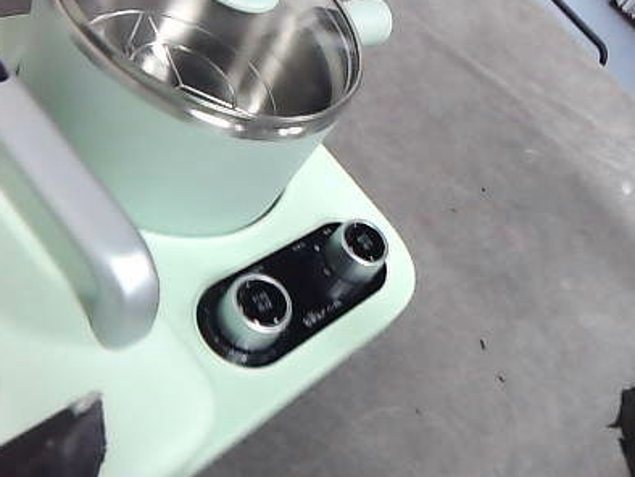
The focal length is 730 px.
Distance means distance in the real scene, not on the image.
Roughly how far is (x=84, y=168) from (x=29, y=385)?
0.275 ft

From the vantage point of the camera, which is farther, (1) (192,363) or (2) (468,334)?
(2) (468,334)

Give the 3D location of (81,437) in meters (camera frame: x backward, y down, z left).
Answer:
(-0.116, 0.031, 0.036)

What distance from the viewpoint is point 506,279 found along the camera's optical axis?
0.57m

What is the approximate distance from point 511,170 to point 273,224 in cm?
33.0

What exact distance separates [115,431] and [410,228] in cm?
32.5

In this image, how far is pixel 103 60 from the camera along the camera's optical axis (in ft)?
1.02

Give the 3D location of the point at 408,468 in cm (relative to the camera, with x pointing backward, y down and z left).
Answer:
(-43.4, 13.7, -5.4)

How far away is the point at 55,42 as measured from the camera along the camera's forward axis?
325 millimetres

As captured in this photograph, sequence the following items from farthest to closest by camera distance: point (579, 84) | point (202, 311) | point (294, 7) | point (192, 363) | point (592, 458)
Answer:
point (579, 84)
point (592, 458)
point (294, 7)
point (202, 311)
point (192, 363)

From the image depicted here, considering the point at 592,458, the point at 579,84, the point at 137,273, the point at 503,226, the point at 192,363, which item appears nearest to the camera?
the point at 137,273

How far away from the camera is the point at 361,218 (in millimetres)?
454

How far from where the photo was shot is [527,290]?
0.58 metres

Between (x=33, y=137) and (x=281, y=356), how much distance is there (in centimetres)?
15.4

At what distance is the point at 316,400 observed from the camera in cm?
43.1

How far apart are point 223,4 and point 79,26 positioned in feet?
0.22

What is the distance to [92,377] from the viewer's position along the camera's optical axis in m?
0.28

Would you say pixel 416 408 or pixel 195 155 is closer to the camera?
pixel 195 155

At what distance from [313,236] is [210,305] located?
0.09m

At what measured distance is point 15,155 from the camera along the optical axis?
287 mm

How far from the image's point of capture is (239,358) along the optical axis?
1.165ft

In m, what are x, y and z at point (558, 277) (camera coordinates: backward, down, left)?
(-0.605, 0.033, -0.203)

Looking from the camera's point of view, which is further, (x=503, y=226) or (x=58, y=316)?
(x=503, y=226)
